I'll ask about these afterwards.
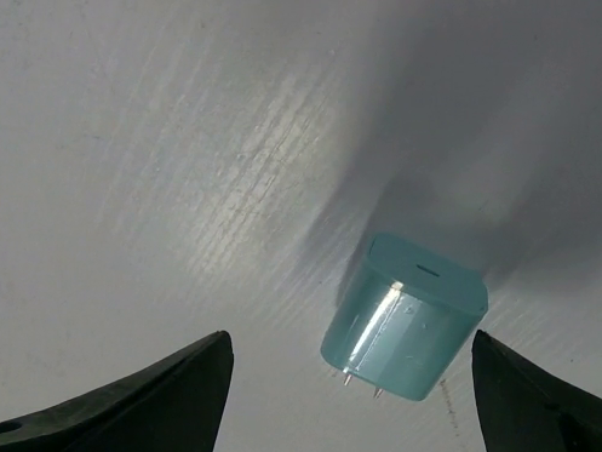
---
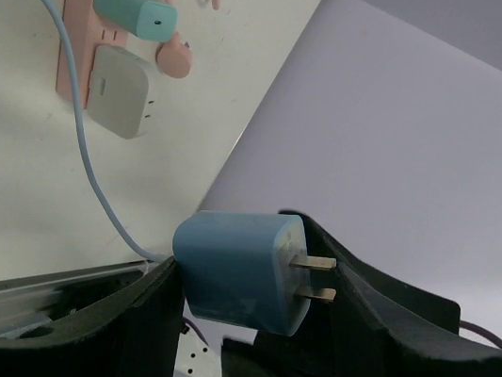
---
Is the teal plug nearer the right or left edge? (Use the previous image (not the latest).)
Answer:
right
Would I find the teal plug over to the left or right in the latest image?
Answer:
left
